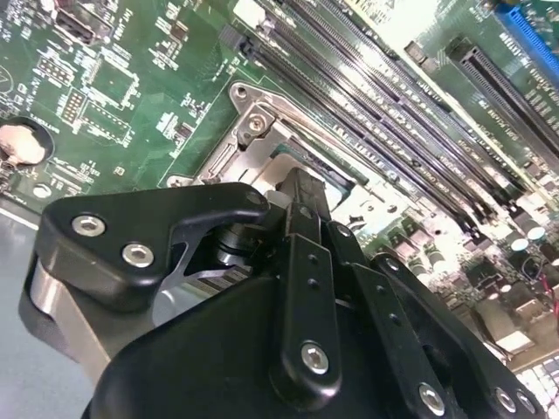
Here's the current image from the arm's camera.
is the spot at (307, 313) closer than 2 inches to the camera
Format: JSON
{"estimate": false}
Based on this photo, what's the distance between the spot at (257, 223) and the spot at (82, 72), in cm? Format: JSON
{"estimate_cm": 10.3}
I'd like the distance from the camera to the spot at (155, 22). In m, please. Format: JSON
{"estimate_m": 0.134}
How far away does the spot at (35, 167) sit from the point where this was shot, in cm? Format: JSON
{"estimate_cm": 17.0}
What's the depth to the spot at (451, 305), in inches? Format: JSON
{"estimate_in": 8.7}
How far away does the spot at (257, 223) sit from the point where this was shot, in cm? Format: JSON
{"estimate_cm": 11.2}
